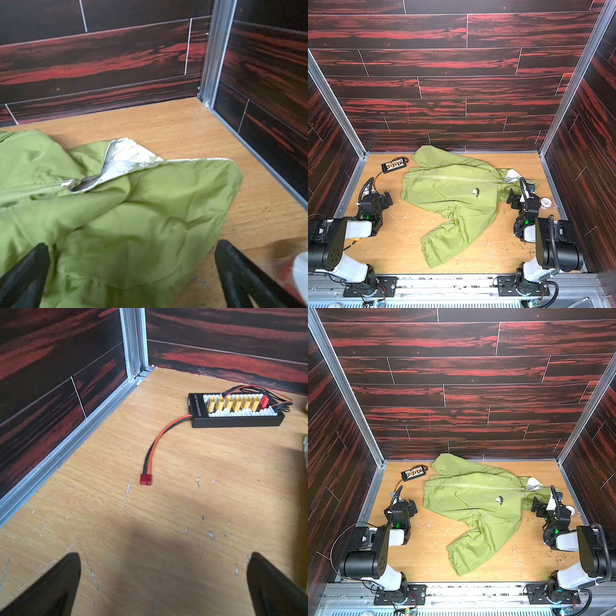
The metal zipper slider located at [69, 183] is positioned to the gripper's left.
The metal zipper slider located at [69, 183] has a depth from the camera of 8.1 inches.
